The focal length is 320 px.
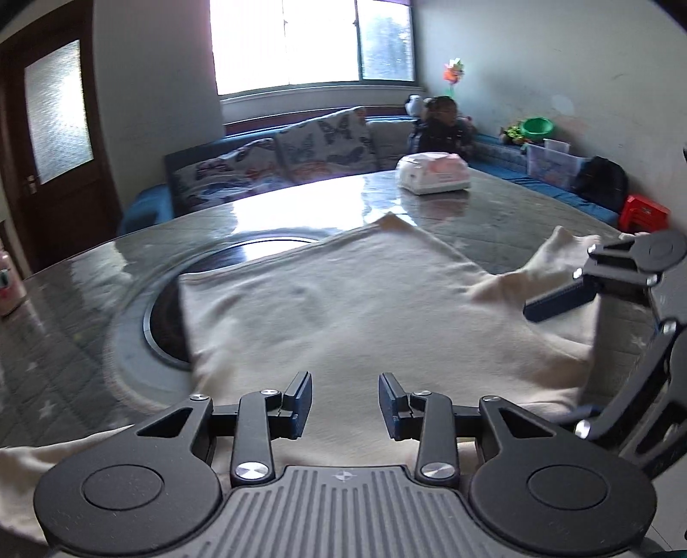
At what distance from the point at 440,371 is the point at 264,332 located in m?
0.144

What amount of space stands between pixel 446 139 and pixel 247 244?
1.688 metres

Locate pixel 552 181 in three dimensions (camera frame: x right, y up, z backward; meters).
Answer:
(1.384, 0.808, -1.688)

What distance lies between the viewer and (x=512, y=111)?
1.966 meters

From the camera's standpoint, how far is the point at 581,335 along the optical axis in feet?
0.693

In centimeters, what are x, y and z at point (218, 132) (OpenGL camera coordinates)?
(-79.9, 106.9, -169.1)

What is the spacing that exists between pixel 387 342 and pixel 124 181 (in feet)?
6.766

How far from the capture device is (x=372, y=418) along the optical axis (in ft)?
0.595

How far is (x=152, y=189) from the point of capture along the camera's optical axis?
1.478 meters

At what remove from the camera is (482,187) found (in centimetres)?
57.9

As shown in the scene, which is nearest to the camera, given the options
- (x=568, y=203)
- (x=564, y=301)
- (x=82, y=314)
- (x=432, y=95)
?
(x=564, y=301)

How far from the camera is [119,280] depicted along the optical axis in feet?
1.206

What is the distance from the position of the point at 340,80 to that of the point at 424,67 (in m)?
0.949

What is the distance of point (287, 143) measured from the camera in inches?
68.09

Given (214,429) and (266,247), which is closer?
(214,429)

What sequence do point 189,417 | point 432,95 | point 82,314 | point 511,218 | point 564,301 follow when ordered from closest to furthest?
1. point 189,417
2. point 564,301
3. point 82,314
4. point 511,218
5. point 432,95

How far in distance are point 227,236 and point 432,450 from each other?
44.3cm

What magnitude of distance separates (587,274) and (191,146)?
2.073m

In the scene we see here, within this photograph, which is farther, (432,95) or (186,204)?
(432,95)

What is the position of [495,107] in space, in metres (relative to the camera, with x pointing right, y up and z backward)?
(1.261, 1.640, -2.091)

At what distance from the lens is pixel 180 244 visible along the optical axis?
439 mm

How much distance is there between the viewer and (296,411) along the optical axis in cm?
10.4

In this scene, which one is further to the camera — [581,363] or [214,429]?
[581,363]
